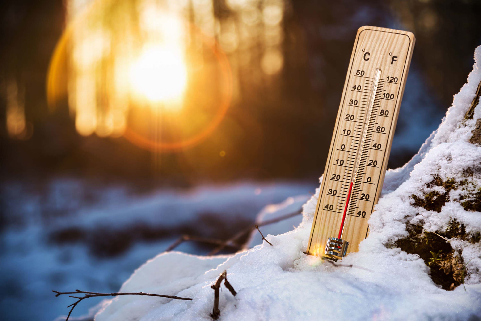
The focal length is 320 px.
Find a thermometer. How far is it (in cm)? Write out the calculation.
Pixel: (361, 139)
Edges: (331, 259), (388, 30)
Apparent span = √((388 − 331)² + (259 − 30)²) = 236 px
Physical span ≈ 16.5 cm
Distance from the camera = focal length × physical span / apparent span = 320 × 16.5 / 236 = 22.4 cm
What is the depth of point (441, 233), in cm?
18.8
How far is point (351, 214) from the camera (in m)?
0.217
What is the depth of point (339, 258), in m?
0.201
